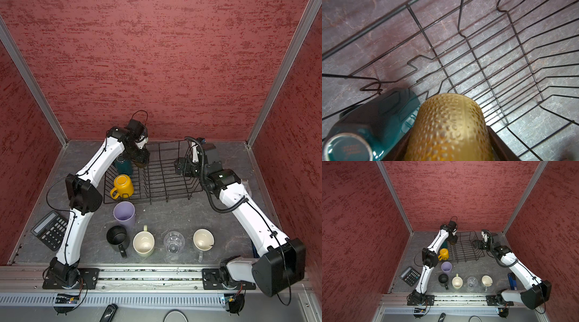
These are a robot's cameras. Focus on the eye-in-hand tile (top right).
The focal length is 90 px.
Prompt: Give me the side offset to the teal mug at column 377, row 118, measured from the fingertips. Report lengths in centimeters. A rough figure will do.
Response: left: 8 cm

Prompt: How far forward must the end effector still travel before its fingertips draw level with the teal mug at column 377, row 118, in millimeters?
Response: 12 mm

